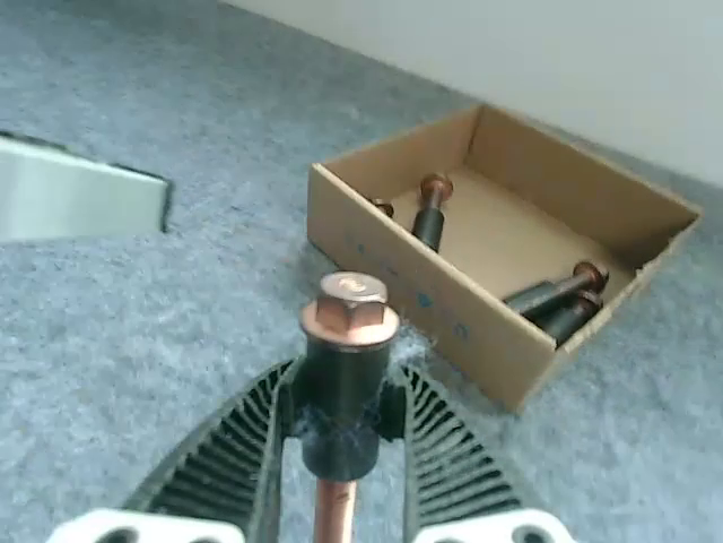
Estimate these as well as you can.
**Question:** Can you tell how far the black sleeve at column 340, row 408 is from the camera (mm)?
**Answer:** It's roughly 109 mm from the lens.

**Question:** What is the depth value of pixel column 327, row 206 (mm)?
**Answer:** About 271 mm from the camera.

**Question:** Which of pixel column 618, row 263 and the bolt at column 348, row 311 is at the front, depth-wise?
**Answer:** Looks like the bolt at column 348, row 311.

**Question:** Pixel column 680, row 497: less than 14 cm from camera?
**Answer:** no

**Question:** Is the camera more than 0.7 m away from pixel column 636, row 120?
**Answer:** no

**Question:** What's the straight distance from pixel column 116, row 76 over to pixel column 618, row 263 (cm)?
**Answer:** I'd say 41.1 cm.

